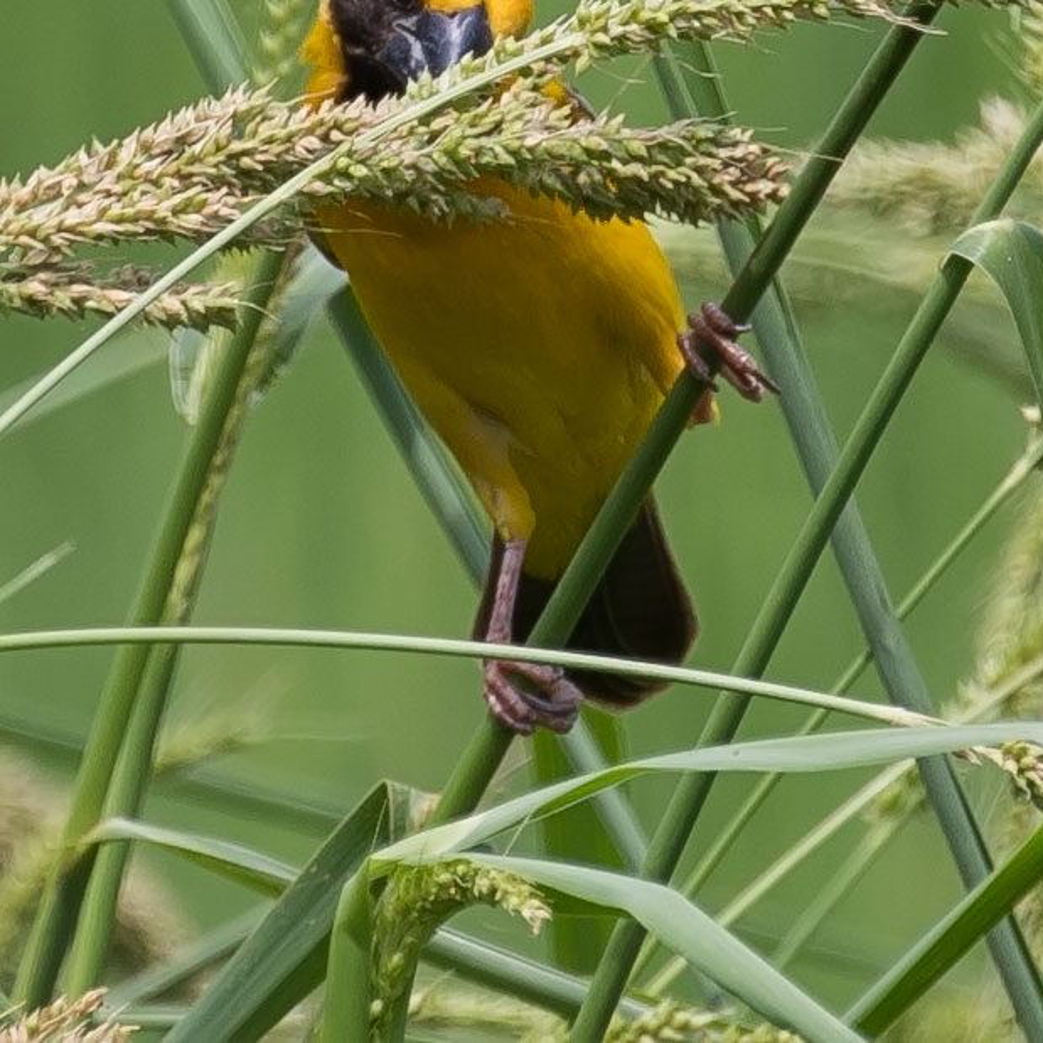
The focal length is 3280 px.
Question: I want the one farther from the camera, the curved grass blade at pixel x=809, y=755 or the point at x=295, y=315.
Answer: the point at x=295, y=315

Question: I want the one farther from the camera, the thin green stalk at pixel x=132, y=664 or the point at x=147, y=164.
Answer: the thin green stalk at pixel x=132, y=664

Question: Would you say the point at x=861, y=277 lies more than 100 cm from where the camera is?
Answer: no

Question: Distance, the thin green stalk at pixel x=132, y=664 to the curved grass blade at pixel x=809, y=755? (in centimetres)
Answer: about 13.8 cm

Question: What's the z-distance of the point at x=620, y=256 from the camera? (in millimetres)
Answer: about 702 mm

